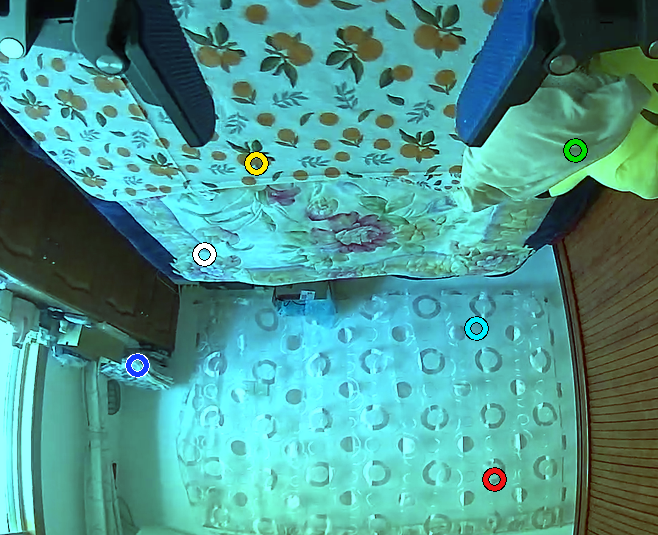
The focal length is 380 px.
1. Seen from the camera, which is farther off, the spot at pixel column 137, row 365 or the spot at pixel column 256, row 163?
spot at pixel column 137, row 365
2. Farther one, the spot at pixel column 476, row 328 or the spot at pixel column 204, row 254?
spot at pixel column 476, row 328
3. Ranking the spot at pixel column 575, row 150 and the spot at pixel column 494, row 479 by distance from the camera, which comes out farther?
spot at pixel column 494, row 479
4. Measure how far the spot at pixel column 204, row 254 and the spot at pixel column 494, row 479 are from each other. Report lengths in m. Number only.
1.8
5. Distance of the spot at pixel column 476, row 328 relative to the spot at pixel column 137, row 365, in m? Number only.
1.9
